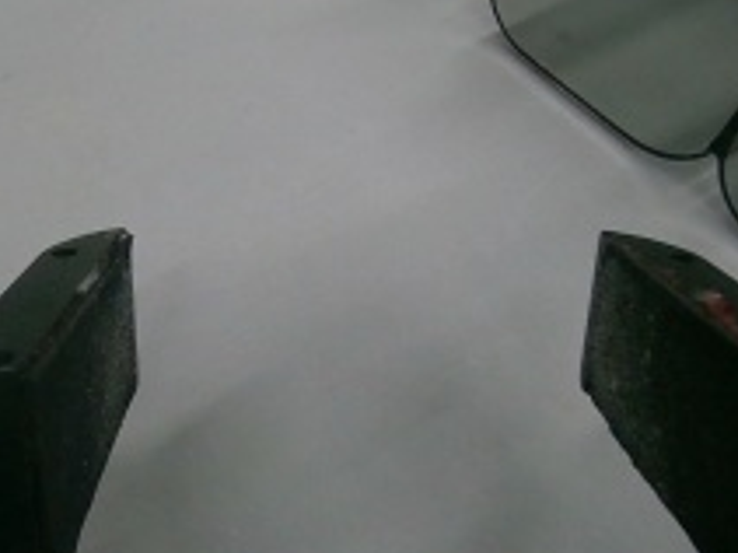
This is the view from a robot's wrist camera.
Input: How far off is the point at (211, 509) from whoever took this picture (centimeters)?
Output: 11.1 centimetres
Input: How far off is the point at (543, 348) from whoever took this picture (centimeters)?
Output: 13.1 centimetres
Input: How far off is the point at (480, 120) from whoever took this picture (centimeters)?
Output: 15.8 centimetres
